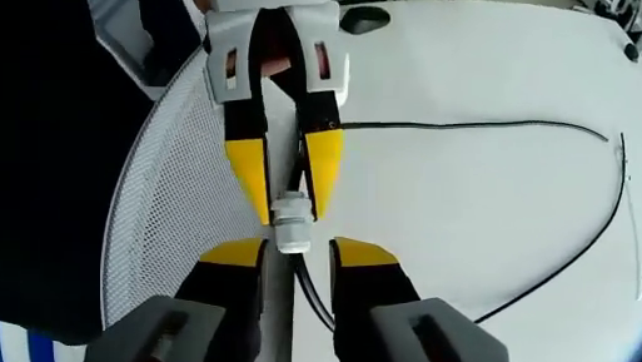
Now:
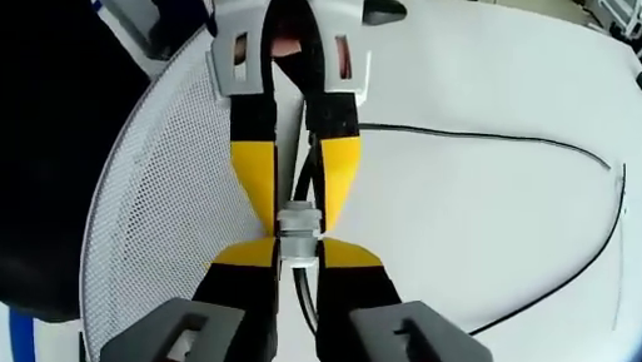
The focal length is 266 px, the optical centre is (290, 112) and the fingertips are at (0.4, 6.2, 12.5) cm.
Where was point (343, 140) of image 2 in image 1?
[326, 133]
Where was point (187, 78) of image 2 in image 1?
[189, 96]
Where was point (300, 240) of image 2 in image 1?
[293, 226]
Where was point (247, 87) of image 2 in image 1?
[237, 93]
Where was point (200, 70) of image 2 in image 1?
[200, 87]
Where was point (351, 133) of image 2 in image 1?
[332, 126]
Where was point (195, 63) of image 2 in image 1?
[195, 81]
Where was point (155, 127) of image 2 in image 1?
[163, 145]
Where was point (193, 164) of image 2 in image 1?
[201, 177]
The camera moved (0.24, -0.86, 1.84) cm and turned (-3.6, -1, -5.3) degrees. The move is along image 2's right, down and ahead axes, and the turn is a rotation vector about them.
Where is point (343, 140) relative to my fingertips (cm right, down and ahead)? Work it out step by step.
Match in image 1: (326, 133)
Lens distortion: small
Corrected for the turn = (326, 133) rotated by (3.6, 1, 5.3) degrees = (329, 120)
Shift in y = 120 - 140 = -20 px
Pixels from centre = 120 - 112 = 8 px
Depth = (focal length * move down - pixels from centre * move ahead) / shift = (266 * (-0.86) - 8 * 1.84) / (-20) = (-228.76 - 14.72) / (-20) = -243.48 / (-20) = 12.2 cm
Right of the camera = (x - centre x) * depth / focal length = (343 - 290) * 12.2 / 266 = 2.4 cm
Down from the camera = (y - centre y) * depth / focal length = (140 - 112) * 12.2 / 266 = 1.3 cm
From the fingertips = (right, down, depth) - fingertips = (2.4, 1.3, 12.2) - (0.4, 6.2, 12.5) = (2.0, -4.9, -0.3) cm
Between the fingers? no
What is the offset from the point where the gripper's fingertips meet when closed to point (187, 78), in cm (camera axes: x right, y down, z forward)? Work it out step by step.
Match in image 1: (189, 96)
Lens distortion: small
Corrected for the turn = (189, 96) rotated by (3.6, 1, 5.3) degrees = (196, 70)
Shift in x = 196 - 187 = 9 px, too small to triangulate
Estimated depth: about 25.3 cm
Right of the camera: about -10.4 cm
Down from the camera: about -3.4 cm
From the fingertips = (right, down, depth) - fingertips = (-10.4, -3.4, 25.3) - (0.4, 6.2, 12.5) = (-10.8, -9.6, 12.8) cm
Between the fingers? no
